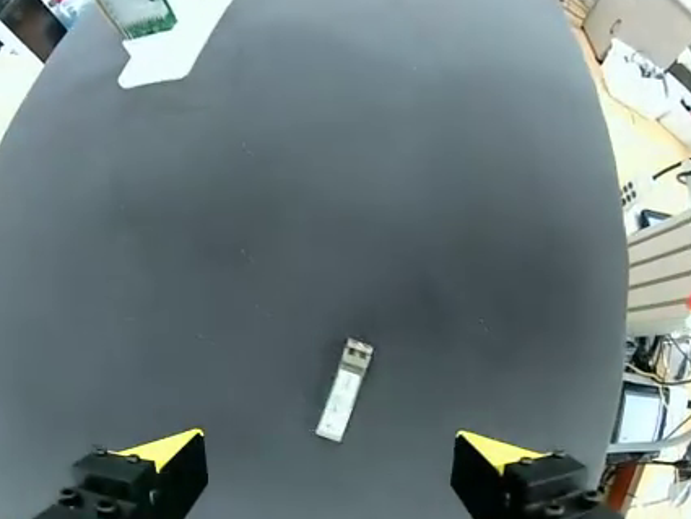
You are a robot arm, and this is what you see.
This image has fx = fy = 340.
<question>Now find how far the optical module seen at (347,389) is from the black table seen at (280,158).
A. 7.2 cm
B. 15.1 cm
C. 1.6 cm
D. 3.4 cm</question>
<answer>B</answer>
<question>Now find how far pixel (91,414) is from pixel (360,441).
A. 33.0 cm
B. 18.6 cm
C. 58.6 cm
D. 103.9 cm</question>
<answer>B</answer>
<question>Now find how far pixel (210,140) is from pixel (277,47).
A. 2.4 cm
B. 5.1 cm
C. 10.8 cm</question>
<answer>C</answer>
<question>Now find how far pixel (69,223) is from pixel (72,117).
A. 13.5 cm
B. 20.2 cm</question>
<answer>A</answer>
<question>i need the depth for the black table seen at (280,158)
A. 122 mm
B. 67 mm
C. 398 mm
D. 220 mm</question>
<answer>D</answer>
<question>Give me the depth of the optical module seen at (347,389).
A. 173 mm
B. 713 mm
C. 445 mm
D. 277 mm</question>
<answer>A</answer>
